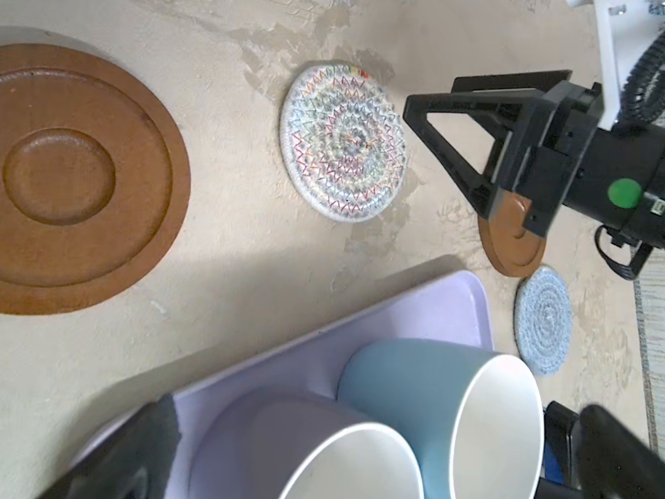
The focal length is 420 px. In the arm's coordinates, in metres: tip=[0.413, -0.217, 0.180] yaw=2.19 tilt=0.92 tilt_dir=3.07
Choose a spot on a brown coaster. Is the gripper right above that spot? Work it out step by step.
Brown coaster: at (30, 164)
Where the gripper would land: (164, 347)
Error right in the image ≈ -0.063 m
Error up in the image ≈ 0.077 m
Image right, in the arm's axes = (cos(yaw), sin(yaw)) = (cos(2.19), sin(2.19)) = (-0.580, 0.814)
Image up, in the arm's axes = (-sin(yaw), cos(yaw)) = (-0.814, -0.580)
Move = error right × image right + error up × image up = -0.063 × (-0.580, 0.814) + 0.077 × (-0.814, -0.580) = (-0.026, -0.096) m
New position = tip + move = (0.413, -0.217) + (-0.026, -0.096) = (0.387, -0.313) m
Distance to move = √((-0.026)² + (-0.096)²) = 0.099 m
Lined up (within 0.02 m)? 0.099 ≥ 0.02, so no
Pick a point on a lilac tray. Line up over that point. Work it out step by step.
Lilac tray: at (442, 311)
Where the gripper would land: (164, 347)
Error right in the image ≈ 0.208 m
Error up in the image ≈ 0.006 m
Image right, in the arm's axes = (cos(yaw), sin(yaw)) = (cos(2.19), sin(2.19)) = (-0.580, 0.814)
Image up, in the arm's axes = (-sin(yaw), cos(yaw)) = (-0.814, -0.580)
Move = error right × image right + error up × image up = 0.208 × (-0.580, 0.814) + 0.006 × (-0.814, -0.580) = (-0.126, 0.166) m
New position = tip + move = (0.413, -0.217) + (-0.126, 0.166) = (0.287, -0.051) m
Distance to move = √((-0.126)² + 0.166²) = 0.208 m
Lined up already (within 0.02 m)? 0.208 ≥ 0.02, so no
